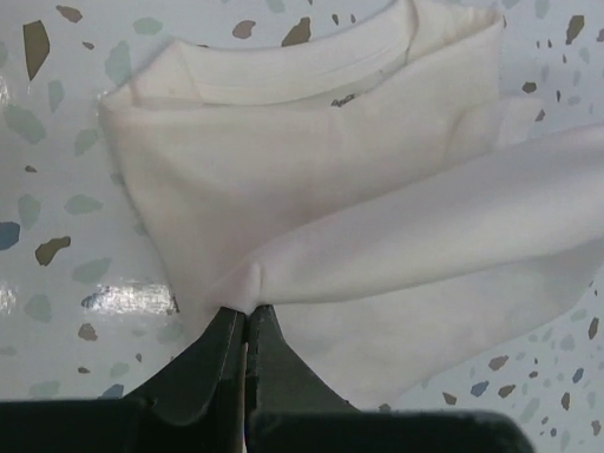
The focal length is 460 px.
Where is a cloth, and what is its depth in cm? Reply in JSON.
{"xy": [349, 181], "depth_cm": 28.3}
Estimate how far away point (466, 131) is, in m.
0.302
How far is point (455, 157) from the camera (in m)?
0.305
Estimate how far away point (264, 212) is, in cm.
26.6
